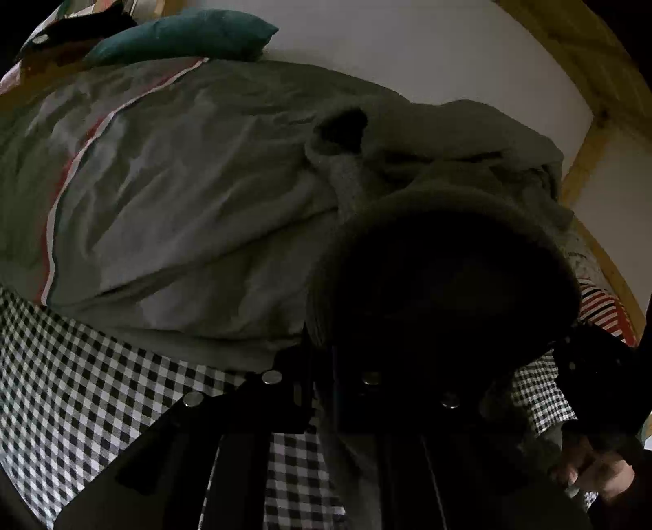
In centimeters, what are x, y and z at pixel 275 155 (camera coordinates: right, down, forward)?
(-3.8, -9.8, 19.2)

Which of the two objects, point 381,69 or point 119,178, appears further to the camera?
point 381,69

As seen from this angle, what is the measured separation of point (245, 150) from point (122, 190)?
0.106 meters

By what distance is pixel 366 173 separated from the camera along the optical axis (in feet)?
0.604

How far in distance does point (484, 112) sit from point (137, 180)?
1.269 ft

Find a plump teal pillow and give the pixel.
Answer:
(183, 36)

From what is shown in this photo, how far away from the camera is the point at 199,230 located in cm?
14.8

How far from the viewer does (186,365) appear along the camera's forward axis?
0.161 metres

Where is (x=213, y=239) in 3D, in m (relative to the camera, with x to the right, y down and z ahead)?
(-0.069, -0.021, 0.149)

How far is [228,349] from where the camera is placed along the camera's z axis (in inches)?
6.79

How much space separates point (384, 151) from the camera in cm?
17.5

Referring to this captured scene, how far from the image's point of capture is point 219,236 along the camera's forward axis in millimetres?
151

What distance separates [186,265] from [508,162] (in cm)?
35.9

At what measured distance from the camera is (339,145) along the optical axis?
191mm

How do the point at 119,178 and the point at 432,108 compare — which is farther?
the point at 432,108

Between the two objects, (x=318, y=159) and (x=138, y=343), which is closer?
(x=138, y=343)

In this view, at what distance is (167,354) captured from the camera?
0.157m

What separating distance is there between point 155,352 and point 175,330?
0.034 meters
